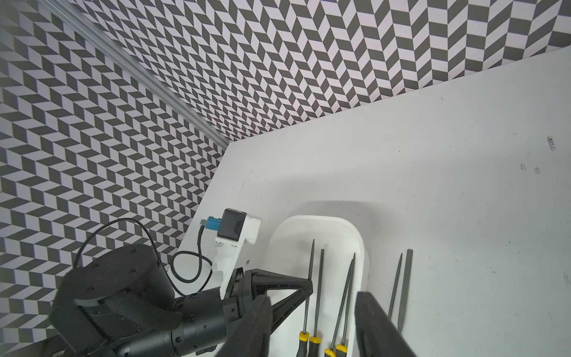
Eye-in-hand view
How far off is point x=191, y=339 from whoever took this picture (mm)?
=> 203 millimetres
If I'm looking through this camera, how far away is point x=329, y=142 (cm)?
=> 45.9 centimetres
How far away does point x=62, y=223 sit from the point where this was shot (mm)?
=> 475 millimetres
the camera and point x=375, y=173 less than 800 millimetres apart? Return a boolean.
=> true
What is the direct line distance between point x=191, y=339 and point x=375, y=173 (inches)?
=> 13.3 inches
